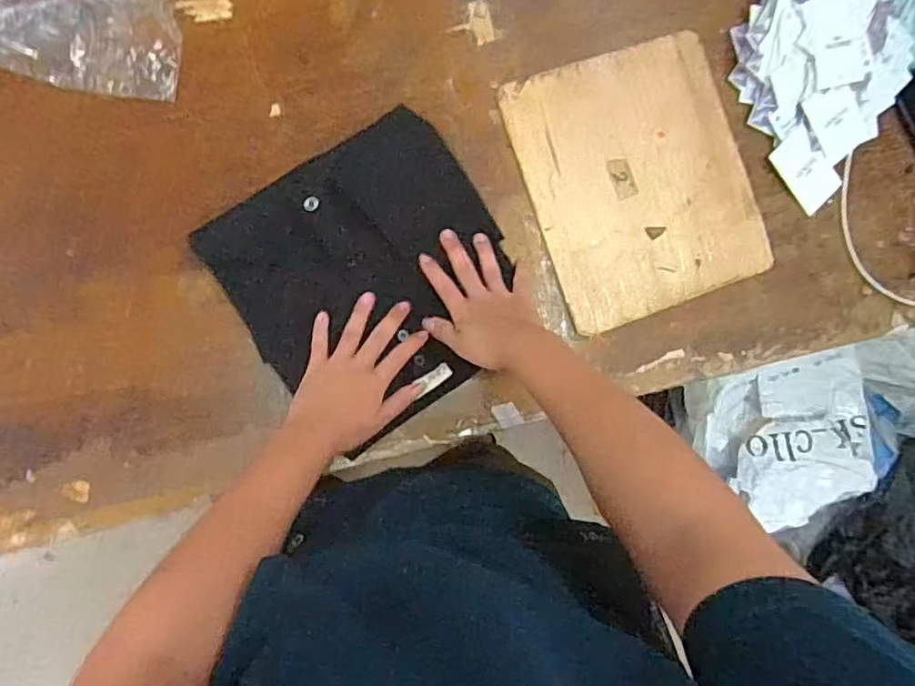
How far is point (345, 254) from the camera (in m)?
0.578
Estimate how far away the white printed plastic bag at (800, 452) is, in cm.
96.2
